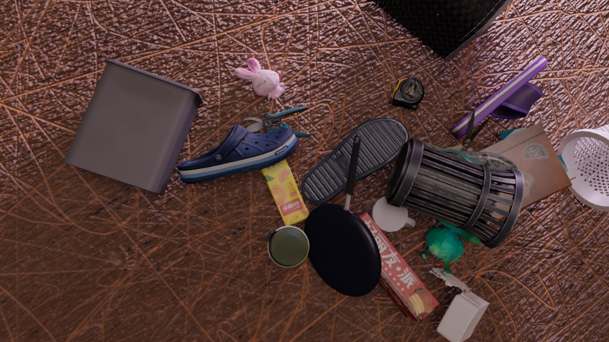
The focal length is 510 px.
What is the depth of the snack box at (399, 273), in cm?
106.1
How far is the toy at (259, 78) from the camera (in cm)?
111.8
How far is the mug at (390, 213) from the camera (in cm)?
109.2
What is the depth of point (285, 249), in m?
0.936
